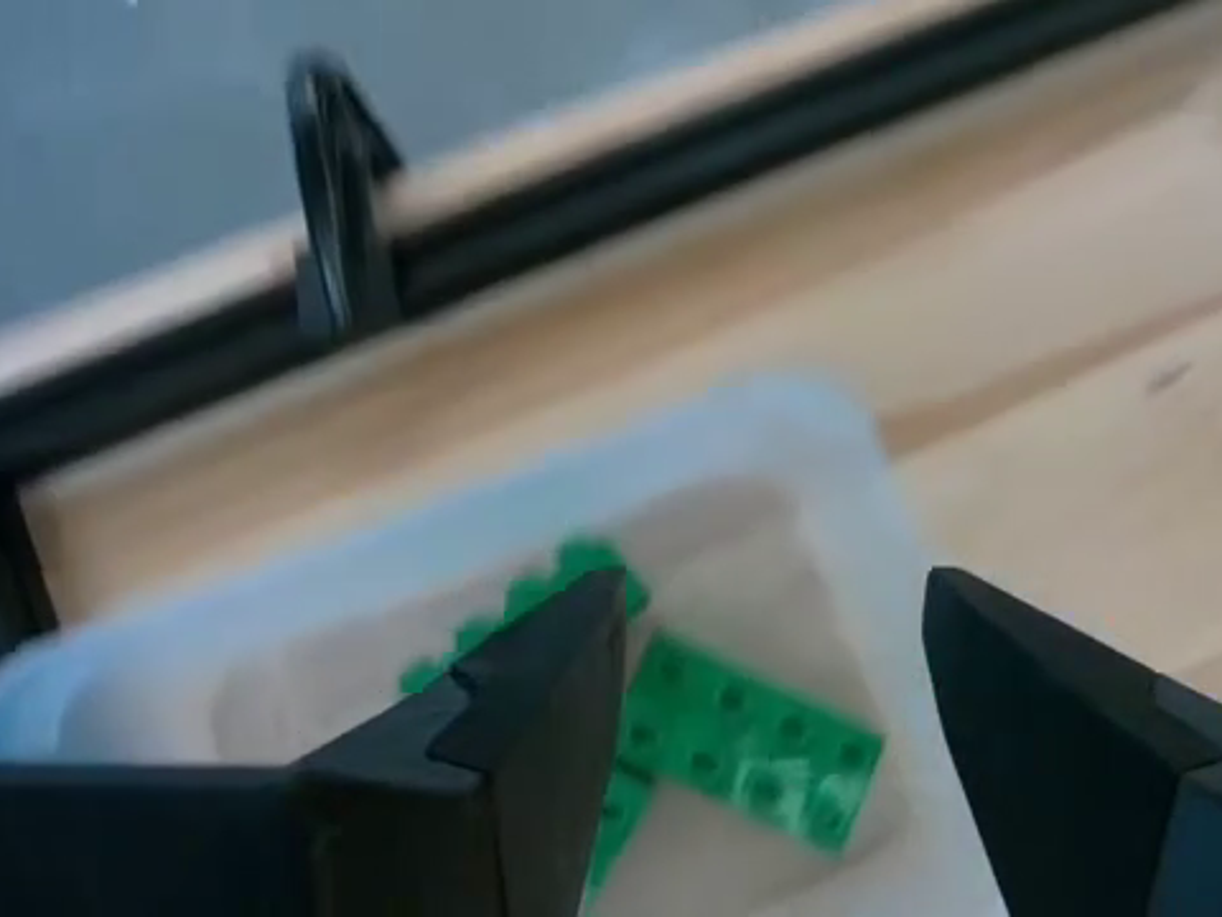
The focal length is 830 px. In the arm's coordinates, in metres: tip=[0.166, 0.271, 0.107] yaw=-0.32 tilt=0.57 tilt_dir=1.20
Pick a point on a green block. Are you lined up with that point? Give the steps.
Green block: at (749, 742)
Going straight down, the gripper lands at: (737, 631)
Error right in the image ~ 0.002 m
Error up in the image ~ -0.027 m
Image right, in the arm's axes = (cos(yaw), sin(yaw)) = (cos(-0.32), sin(-0.32)) = (0.949, -0.315)
Image up, in the arm's axes = (-sin(yaw), cos(yaw)) = (0.315, 0.949)
Move = error right * image right + error up * image up = 0.002 * (0.949, -0.315) + (-0.027) * (0.315, 0.949) = (-0.007, -0.026) m
Target = tip + move = (0.166, 0.271) + (-0.007, -0.026) = (0.159, 0.245) m
Distance to move = sqrt((-0.007)**2 + (-0.026)**2) = 0.027 m
Lined up (within 0.02 m)? 0.027 >= 0.02, so no
